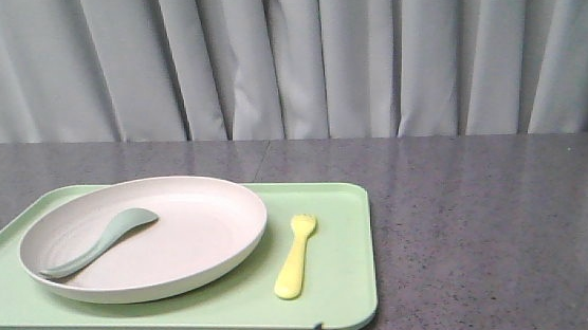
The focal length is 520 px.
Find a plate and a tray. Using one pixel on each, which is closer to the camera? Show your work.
Plate: pixel (209, 226), depth ≈ 53.5 cm
Tray: pixel (239, 303), depth ≈ 42.3 cm
Comparison: 42.3 < 53.5
Closer to the camera: tray
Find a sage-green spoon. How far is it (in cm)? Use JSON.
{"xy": [131, 218], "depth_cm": 52.9}
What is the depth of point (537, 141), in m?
0.735
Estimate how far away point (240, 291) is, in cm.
43.8
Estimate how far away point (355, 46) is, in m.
0.725
